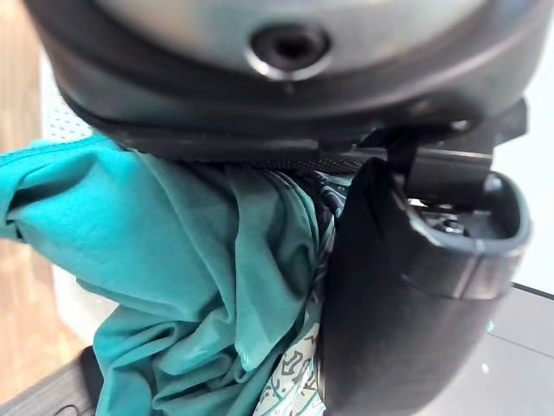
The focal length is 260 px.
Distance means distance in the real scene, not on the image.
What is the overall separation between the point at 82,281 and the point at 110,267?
0.013 metres

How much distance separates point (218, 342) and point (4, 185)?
7.6 centimetres

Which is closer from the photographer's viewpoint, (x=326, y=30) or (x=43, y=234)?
(x=326, y=30)

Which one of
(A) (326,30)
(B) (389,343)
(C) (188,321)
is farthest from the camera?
(C) (188,321)

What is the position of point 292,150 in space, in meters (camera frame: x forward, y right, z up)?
(0.063, 0.001, 0.018)

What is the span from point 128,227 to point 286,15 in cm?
6.8

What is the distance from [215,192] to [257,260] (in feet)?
0.078

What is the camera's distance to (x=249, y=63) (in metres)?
0.043

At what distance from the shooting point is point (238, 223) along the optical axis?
7.8 cm

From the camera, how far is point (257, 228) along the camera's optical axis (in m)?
0.075

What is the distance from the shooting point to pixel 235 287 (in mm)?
76

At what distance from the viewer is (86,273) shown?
7.6 cm

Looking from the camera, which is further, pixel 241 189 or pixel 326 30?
pixel 241 189

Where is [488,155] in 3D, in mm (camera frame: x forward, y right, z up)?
(56, 44, 15)

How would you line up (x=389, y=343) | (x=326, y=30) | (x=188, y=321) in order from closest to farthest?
(x=326, y=30), (x=389, y=343), (x=188, y=321)

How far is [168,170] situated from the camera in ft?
0.243

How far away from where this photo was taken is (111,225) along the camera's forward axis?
7.6 cm

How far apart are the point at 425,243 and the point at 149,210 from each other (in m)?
0.073

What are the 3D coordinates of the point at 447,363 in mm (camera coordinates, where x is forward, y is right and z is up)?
(61, 38, -33)

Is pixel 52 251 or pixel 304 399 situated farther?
pixel 304 399

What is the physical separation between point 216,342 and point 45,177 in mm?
71

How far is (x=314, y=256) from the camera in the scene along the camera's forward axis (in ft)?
0.264

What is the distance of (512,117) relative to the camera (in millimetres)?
53
